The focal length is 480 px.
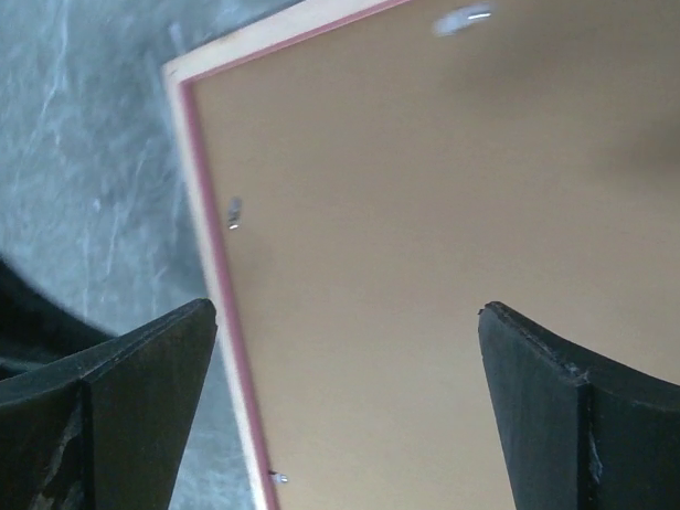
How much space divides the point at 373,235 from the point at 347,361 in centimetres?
9.0

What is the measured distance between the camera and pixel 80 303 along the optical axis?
1.805 ft

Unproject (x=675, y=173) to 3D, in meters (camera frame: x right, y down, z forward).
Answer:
(0.132, -0.032, 0.180)

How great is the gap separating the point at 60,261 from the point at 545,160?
540 mm

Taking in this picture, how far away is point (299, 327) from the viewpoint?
1.097ft

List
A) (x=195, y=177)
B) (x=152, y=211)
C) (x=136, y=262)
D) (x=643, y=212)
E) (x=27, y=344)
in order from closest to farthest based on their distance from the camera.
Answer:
(x=643, y=212) → (x=27, y=344) → (x=195, y=177) → (x=152, y=211) → (x=136, y=262)

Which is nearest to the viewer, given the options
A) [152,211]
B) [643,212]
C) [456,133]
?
[643,212]

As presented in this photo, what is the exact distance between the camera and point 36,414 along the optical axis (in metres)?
0.072

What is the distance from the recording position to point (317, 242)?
0.305m

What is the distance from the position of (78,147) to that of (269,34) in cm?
27.9

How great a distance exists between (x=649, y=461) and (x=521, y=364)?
4.8cm

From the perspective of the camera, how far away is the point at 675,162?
0.179m

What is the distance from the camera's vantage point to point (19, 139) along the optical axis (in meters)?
0.547

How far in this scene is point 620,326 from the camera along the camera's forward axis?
205 mm

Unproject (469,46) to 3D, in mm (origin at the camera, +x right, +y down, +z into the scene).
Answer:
(60, -96, 217)

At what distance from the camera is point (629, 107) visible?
18.4cm

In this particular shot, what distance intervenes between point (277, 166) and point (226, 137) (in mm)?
50

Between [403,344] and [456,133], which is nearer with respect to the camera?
[456,133]

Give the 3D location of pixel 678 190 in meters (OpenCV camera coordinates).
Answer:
(0.133, -0.025, 0.180)

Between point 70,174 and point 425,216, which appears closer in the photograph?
point 425,216

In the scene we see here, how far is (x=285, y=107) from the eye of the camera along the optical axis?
0.969 ft

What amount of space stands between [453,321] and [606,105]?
12.8 centimetres
